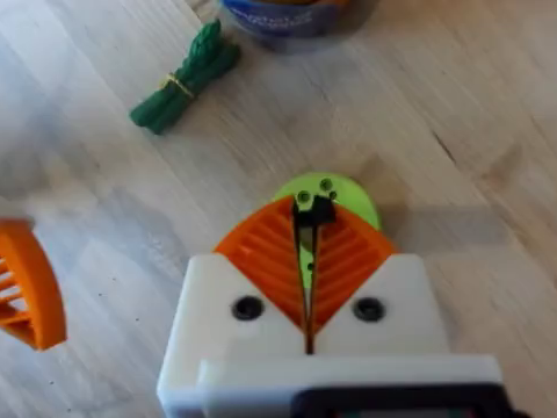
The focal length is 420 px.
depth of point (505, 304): 33.8 centimeters
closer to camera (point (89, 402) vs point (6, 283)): Point (6, 283)
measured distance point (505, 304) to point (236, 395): 30.9 centimeters
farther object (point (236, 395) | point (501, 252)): Point (501, 252)
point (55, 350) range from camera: 35.9 centimeters
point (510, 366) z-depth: 33.6 centimeters
